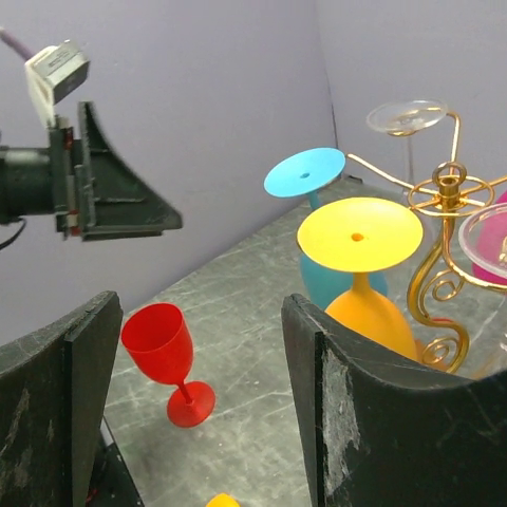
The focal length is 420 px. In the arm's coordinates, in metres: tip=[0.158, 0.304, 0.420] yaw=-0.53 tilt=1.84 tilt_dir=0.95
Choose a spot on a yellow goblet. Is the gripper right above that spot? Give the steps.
Yellow goblet: pixel (360, 237)
Going straight down, the gripper lands: below the image
Gap right in the image ≈ 0.079 m
Gap up in the image ≈ 0.113 m
Image right, in the arm's axes = (cos(yaw), sin(yaw)) = (cos(-0.53), sin(-0.53)) = (0.863, -0.506)
Image up, in the arm's axes = (-sin(yaw), cos(yaw)) = (0.506, 0.863)
Move = gap right * image right + gap up * image up = 0.079 * (0.863, -0.506) + 0.113 * (0.506, 0.863) = (0.125, 0.058) m
Goal = tip + move = (0.158, 0.304) + (0.125, 0.058) = (0.283, 0.362) m
Length of the move = sqrt(0.125^2 + 0.058^2) = 0.138 m
Lined up (within 0.02 m)? 0.138 >= 0.02, so no
